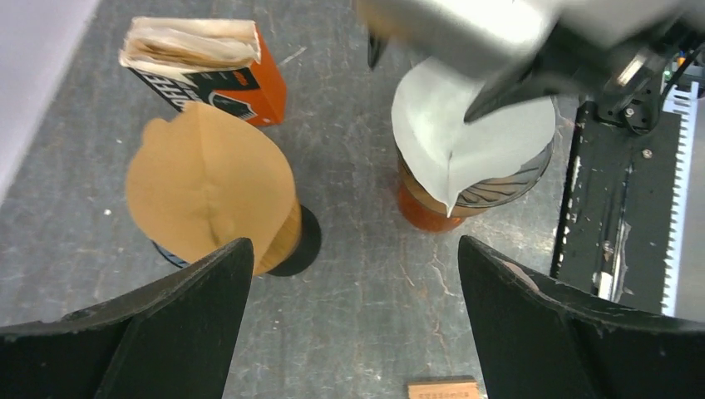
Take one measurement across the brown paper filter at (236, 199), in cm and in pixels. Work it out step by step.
Physical span: about 13.1 cm
Endpoints: (134, 158), (299, 224)
Span in the image = sqrt((299 - 134)^2 + (224 - 158)^2) = 178 px
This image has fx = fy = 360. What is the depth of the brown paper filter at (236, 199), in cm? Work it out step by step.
Depth = focal length * physical span / span in the image = 360 * 13.1 / 178 = 26.5 cm
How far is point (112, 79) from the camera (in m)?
0.508
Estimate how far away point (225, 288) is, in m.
0.117
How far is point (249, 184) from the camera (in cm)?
25.7
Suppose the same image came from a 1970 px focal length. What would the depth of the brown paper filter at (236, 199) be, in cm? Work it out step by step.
Depth = focal length * physical span / span in the image = 1970 * 13.1 / 178 = 145.0 cm
